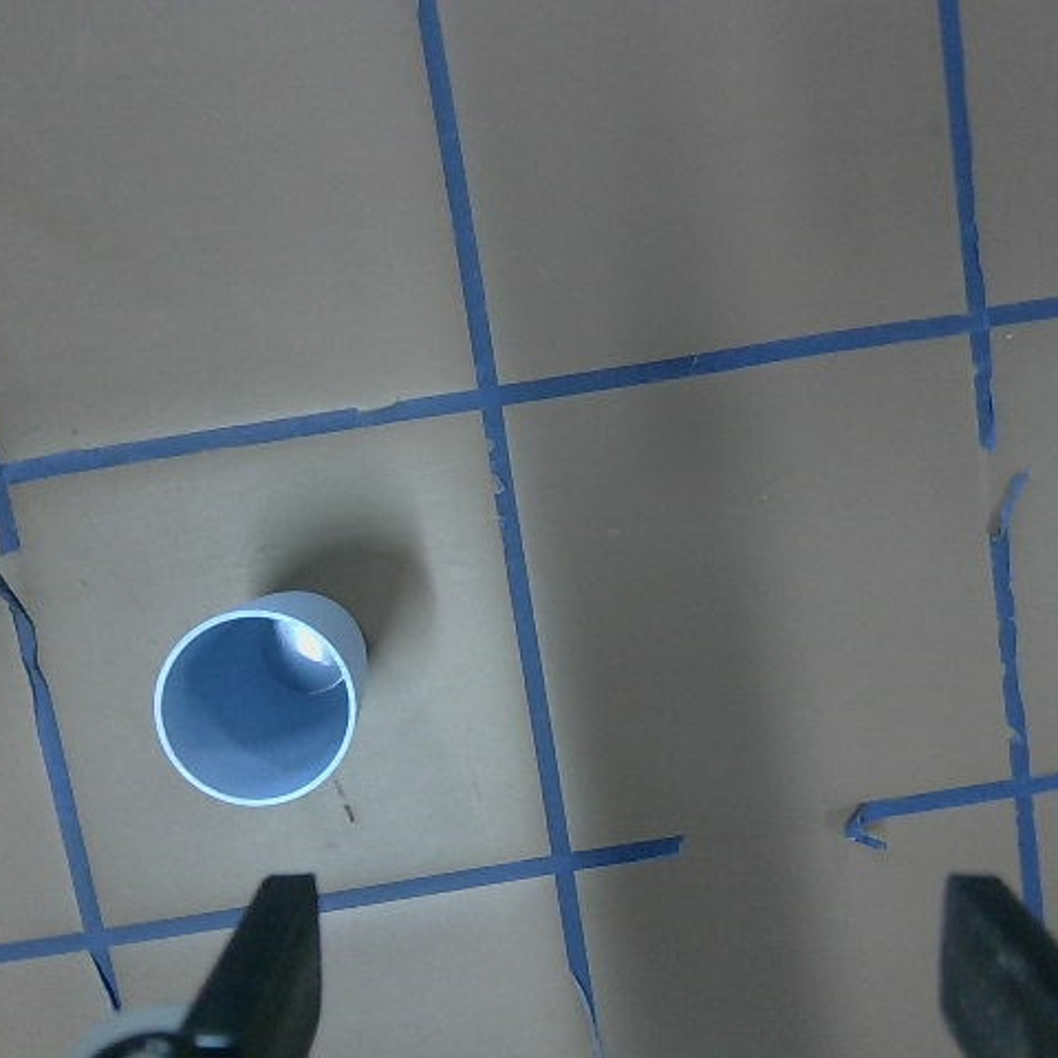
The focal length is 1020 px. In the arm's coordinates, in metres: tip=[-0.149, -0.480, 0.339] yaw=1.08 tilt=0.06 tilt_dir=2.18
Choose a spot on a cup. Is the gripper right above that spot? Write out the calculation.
Cup: pixel (256, 706)
Where the gripper would land: (557, 604)
Error right in the image ≈ -0.145 m
Error up in the image ≈ -0.042 m
Image right, in the arm's axes = (cos(yaw), sin(yaw)) = (cos(1.08), sin(1.08)) = (0.471, 0.882)
Image up, in the arm's axes = (-sin(yaw), cos(yaw)) = (-0.882, 0.471)
Move = error right · image right + error up · image up = -0.145 · (0.471, 0.882) + (-0.042) · (-0.882, 0.471) = (-0.031, -0.148) m
New position = tip + move = (-0.149, -0.480) + (-0.031, -0.148) = (-0.180, -0.628) m
Distance to move = √((-0.031)² + (-0.148)²) = 0.151 m
Lined up (within 0.02 m)? 0.151 ≥ 0.02, so no
